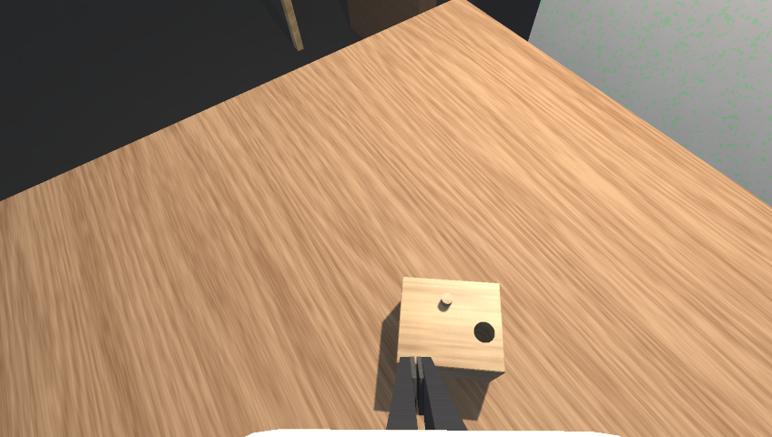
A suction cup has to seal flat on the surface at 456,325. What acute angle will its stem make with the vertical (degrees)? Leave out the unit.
0
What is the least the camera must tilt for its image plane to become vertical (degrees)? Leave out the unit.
60
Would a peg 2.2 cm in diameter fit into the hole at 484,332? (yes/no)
no
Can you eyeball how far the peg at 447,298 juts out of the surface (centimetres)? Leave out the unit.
0.7
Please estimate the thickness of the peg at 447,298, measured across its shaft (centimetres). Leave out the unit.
0.7
